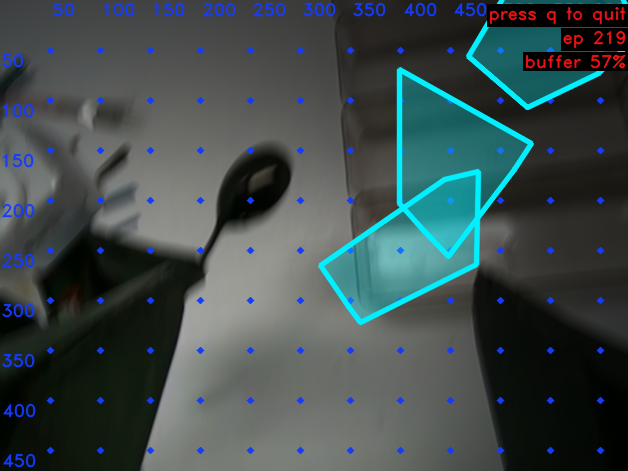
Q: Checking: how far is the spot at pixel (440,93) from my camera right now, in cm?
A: 43.2 centimeters
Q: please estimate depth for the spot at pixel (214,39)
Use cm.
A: 53.9 centimeters
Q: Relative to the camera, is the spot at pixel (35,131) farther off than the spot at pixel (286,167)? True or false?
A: False
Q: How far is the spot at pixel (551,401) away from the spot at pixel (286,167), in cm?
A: 23.1 centimeters
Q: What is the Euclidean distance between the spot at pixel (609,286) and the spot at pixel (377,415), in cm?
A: 20.3 centimeters
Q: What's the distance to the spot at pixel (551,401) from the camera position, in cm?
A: 9.3 centimeters
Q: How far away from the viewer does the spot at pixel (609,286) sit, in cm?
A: 39.5 centimeters
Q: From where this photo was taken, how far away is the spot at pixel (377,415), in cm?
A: 42.2 centimeters
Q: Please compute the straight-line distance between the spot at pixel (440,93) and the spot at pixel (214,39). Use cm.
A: 24.2 centimeters
